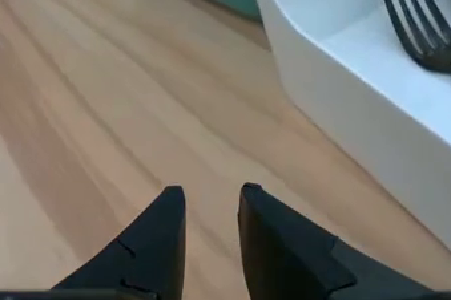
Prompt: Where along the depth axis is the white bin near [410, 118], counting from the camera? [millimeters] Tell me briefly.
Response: Around 118 mm.

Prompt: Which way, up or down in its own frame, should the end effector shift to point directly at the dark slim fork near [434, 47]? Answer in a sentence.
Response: In the gripper's own frame, pointing straight at the dark slim fork near [434, 47] requires the gripper to move up.

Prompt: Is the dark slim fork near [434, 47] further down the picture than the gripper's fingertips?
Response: No.

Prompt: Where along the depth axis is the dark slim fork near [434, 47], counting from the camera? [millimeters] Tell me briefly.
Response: Around 193 mm.

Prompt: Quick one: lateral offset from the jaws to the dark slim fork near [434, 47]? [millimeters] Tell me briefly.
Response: Best guess: 106 mm right.

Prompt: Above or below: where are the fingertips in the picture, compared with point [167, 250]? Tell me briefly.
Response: The fingertips appear above point [167, 250] in the picture.

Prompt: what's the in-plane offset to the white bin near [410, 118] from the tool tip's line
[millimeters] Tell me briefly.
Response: 55 mm right and 16 mm up, then it's aligned.

